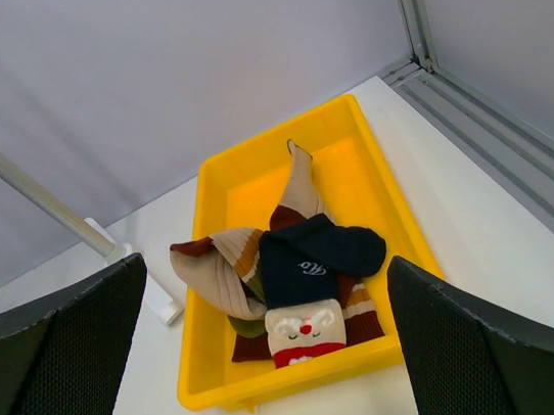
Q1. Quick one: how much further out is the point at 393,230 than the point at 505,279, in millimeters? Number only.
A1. 85

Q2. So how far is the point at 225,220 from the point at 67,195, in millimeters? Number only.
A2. 338

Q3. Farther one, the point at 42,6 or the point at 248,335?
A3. point at 42,6

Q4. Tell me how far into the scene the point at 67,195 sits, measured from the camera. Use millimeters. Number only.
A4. 717

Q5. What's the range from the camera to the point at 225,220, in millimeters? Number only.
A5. 575

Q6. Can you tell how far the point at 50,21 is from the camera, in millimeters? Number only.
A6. 557

